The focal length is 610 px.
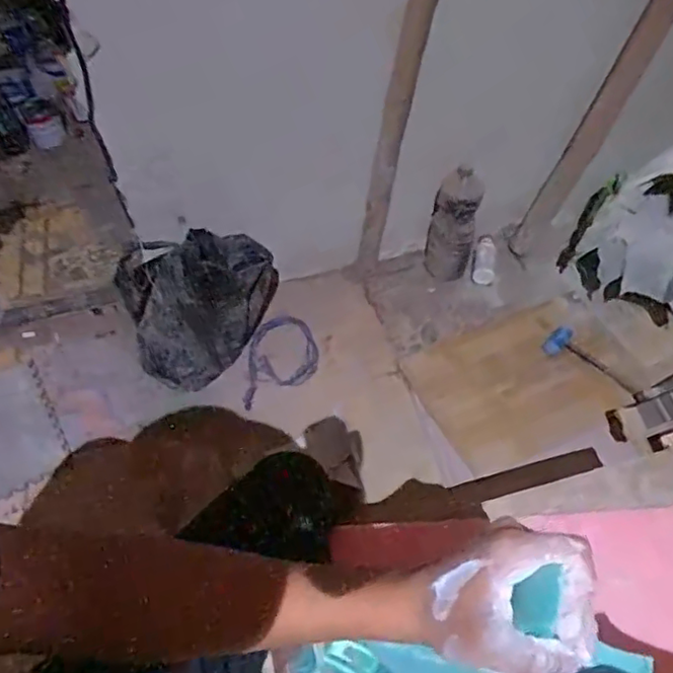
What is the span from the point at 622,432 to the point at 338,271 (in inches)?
27.92

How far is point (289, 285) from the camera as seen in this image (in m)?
1.444

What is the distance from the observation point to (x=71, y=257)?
154.6cm

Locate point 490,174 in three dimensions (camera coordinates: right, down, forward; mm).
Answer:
(330, -347, 1319)

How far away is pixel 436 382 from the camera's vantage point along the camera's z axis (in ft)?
4.340

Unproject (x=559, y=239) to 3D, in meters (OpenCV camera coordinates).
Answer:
(0.549, -0.238, 1.507)

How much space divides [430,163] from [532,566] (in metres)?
1.032

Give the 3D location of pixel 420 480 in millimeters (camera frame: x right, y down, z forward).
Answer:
(163, 281, 1195)

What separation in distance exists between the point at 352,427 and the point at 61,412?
0.612 metres

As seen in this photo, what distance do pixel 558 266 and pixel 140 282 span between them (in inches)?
39.11

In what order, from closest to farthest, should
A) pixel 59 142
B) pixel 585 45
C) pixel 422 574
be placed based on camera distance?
pixel 422 574 < pixel 585 45 < pixel 59 142

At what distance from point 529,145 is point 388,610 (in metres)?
1.105

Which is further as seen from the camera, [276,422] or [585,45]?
[276,422]

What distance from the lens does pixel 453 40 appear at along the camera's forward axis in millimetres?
1015

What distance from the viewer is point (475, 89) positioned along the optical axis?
107.9 cm

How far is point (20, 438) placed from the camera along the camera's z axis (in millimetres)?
1258

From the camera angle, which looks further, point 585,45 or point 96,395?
point 96,395

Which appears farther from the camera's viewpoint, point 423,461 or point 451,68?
point 423,461

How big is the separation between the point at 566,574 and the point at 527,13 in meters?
0.891

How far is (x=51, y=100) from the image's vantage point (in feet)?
5.866

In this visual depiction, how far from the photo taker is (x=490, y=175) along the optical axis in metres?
1.323

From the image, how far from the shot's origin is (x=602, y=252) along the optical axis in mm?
1287

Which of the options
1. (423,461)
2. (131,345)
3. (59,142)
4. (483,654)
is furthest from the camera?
(59,142)
